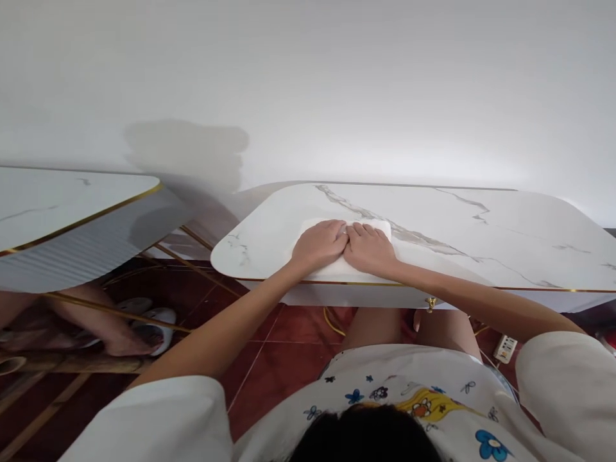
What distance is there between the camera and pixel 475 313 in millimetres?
201

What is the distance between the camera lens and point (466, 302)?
0.20m

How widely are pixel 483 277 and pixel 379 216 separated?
11.01 inches

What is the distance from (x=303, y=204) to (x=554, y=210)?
2.231 feet

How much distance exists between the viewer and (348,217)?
485mm

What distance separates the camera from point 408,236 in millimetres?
384

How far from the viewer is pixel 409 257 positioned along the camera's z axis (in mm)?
344

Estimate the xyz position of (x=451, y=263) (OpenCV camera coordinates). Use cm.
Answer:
(24.2, 7.9, 30.3)

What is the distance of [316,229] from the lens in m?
0.40

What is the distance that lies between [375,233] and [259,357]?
45.13 inches

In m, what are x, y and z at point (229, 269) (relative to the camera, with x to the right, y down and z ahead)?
(-0.119, 0.086, 0.427)

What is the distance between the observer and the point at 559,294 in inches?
9.81

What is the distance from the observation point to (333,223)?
40.0 cm

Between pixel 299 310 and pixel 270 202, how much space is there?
38.06 inches

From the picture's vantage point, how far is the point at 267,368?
106.9 cm

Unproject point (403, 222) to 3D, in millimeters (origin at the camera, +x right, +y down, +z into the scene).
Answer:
(203, -26, 426)
